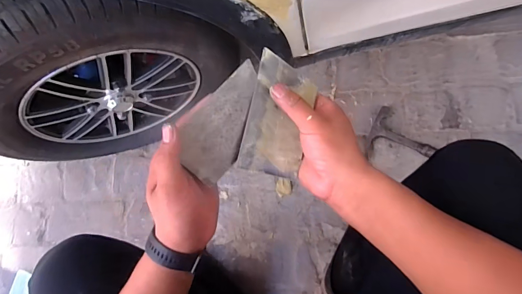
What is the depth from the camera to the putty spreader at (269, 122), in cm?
38.4
